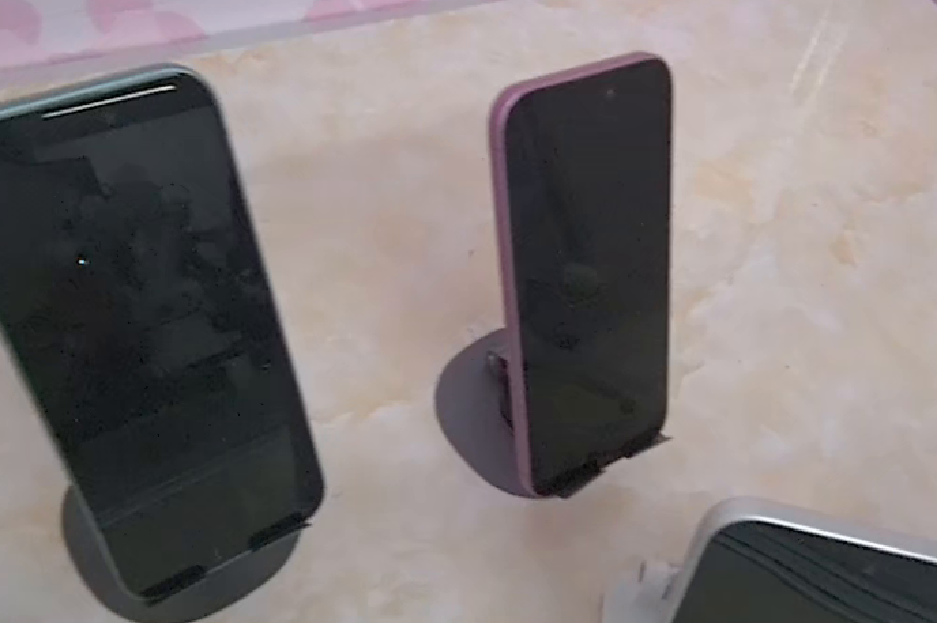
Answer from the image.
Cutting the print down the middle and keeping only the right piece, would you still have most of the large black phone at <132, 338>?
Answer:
No.
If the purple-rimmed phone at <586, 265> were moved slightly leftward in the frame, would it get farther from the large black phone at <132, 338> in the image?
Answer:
No.
